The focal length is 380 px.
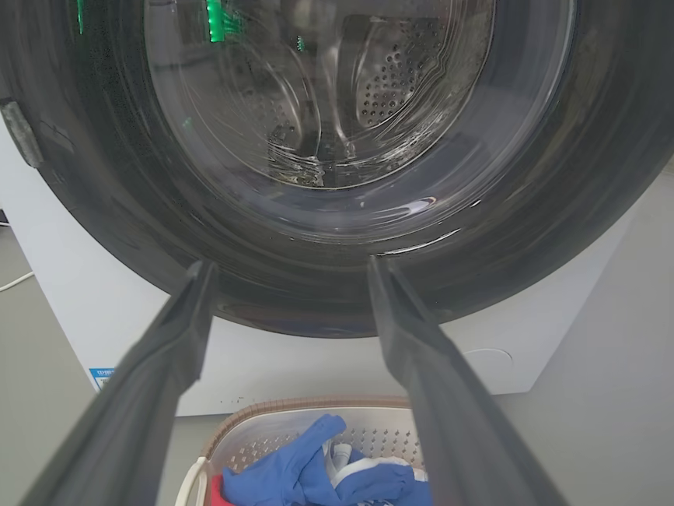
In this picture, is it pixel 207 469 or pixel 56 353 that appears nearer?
pixel 207 469

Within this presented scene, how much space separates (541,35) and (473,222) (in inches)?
5.95

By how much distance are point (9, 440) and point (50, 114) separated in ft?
1.70

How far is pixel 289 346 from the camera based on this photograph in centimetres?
44.8

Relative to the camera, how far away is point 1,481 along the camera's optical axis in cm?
45.6

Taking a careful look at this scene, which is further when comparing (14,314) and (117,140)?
(14,314)

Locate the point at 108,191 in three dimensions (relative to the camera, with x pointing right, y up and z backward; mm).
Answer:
(-173, 46, -276)

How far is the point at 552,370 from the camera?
654 millimetres

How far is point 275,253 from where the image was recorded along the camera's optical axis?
33.8 cm

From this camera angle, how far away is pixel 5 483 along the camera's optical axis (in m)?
0.46

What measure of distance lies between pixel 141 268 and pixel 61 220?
0.09 meters

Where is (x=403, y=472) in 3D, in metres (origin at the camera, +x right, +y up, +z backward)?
(0.067, -0.221, -0.395)

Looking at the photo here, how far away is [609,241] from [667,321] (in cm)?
50.8

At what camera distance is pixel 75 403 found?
54.8 cm

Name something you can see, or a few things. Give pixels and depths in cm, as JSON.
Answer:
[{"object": "door", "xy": [314, 286], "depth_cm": 35.0}]

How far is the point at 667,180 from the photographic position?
1258 millimetres

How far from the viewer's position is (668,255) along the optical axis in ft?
3.06
